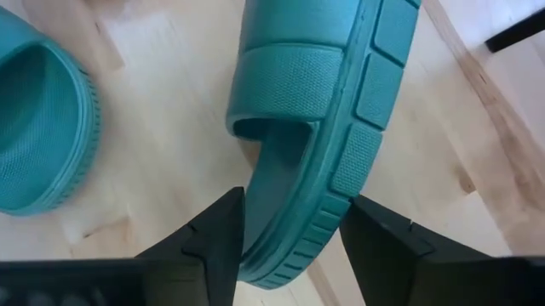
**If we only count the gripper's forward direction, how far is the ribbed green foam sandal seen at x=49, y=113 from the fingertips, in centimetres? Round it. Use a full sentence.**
To be level with the ribbed green foam sandal seen at x=49, y=113, the gripper must still advance 7 centimetres.

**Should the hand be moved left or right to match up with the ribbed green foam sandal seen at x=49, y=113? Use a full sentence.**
Horizontally, the ribbed green foam sandal seen at x=49, y=113 is offset from the gripper to the left.

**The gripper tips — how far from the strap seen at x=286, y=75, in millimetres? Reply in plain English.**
Straight-line range from the fingertips to the strap seen at x=286, y=75: 49 millimetres.

